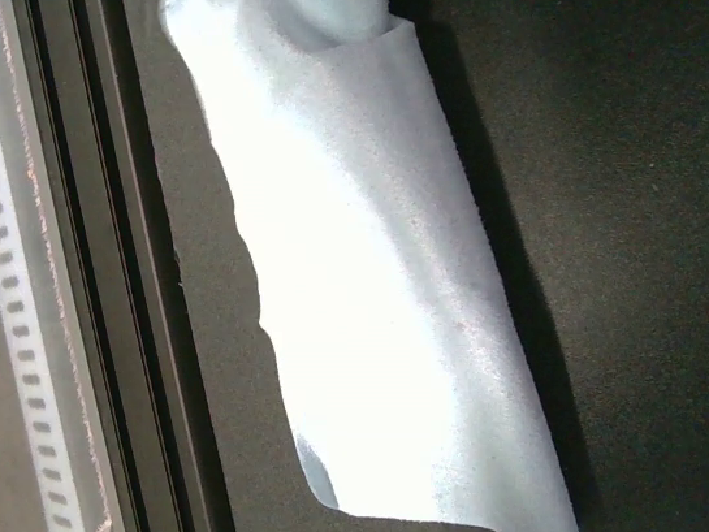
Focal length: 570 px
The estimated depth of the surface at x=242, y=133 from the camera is 135 millimeters.
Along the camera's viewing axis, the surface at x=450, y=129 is 111 millimeters out.
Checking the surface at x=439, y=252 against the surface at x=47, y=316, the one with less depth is the surface at x=439, y=252.
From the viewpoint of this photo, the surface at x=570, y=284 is 103 millimeters away.
